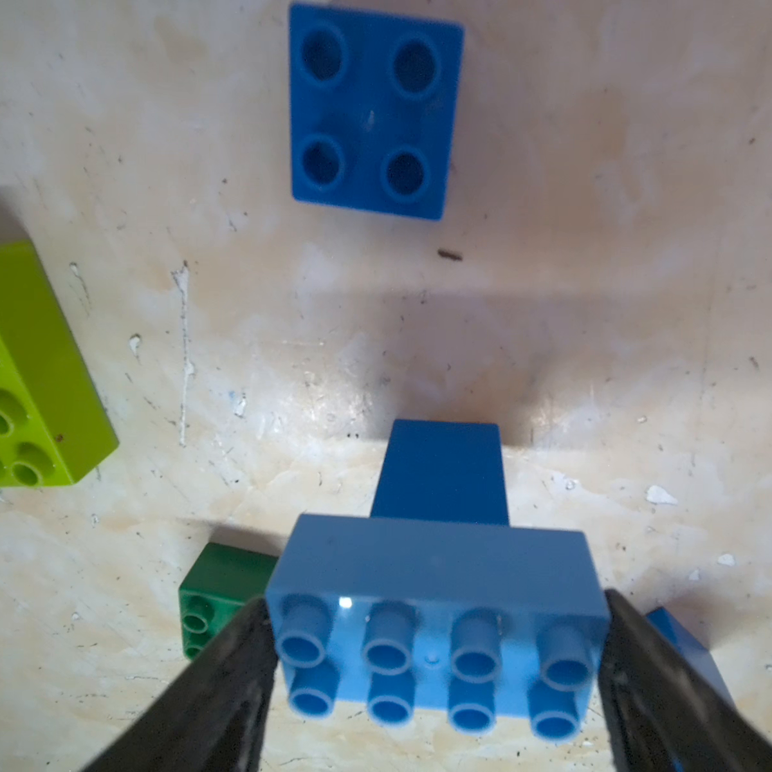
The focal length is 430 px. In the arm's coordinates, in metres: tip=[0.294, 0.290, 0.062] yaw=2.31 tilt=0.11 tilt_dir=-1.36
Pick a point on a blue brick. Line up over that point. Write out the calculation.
Blue brick: pixel (375, 65)
Spot straight below the gripper: (434, 618)
Gap right in the picture: about -0.014 m
Gap up in the picture: about 0.101 m
Picture right, in the arm's axes = (cos(yaw), sin(yaw)) = (cos(2.31), sin(2.31)) = (-0.674, 0.739)
Picture up, in the arm's axes = (-sin(yaw), cos(yaw)) = (-0.739, -0.674)
Move = gap right * picture right + gap up * picture up = -0.014 * (-0.674, 0.739) + 0.101 * (-0.739, -0.674) = (-0.065, -0.078) m
Goal = tip + move = (0.294, 0.290) + (-0.065, -0.078) = (0.229, 0.212) m
Distance to move = sqrt((-0.065)^2 + (-0.078)^2) = 0.102 m
Lined up before moving (within 0.02 m)? 0.102 >= 0.02, so no
